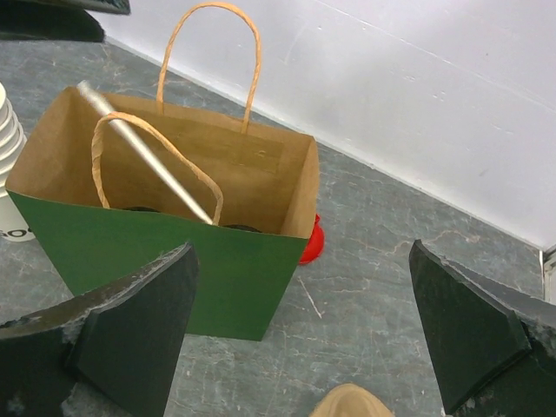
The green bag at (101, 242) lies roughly 0.214 metres from the fingertips.
